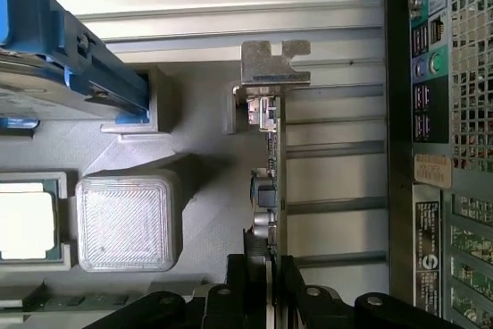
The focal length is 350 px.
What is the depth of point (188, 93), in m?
0.23
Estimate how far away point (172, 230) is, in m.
0.10
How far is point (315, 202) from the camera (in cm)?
24.5
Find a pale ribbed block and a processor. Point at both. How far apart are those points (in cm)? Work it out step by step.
Pale ribbed block: pixel (124, 221), depth ≈ 9.9 cm
Processor: pixel (21, 217), depth ≈ 22.1 cm
Offset across the image ≈ 10.6 cm
Depth offset = 22.1 - 9.9 = 12.2 cm
Straight-line distance = sqrt(offset across the image^2 + depth offset^2) = sqrt(10.6^2 + 12.2^2) = 16.2 cm
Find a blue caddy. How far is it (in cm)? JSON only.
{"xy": [50, 31], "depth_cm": 8.7}
